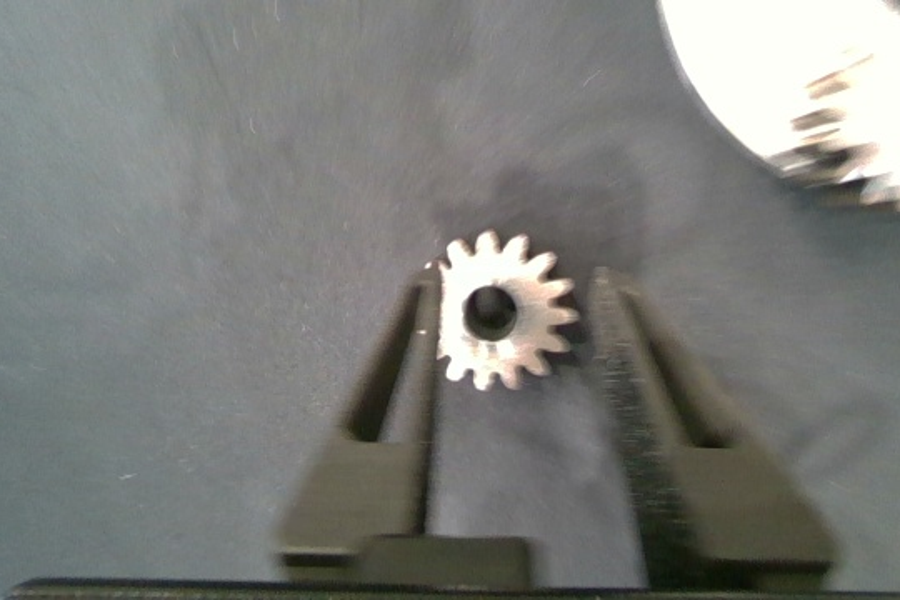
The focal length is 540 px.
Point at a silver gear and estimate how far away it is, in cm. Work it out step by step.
Position in the image: (494, 267)
Edge pixels: (508, 244), (508, 387)
Span in pixels = 387 − 244 = 143 px
True span ≈ 3.9 cm
Distance = focal length × true span ÷ span in pixels = 540 × 3.9 ÷ 143 = 14.7 cm
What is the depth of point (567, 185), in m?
0.164
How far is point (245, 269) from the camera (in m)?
0.175
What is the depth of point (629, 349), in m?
0.099
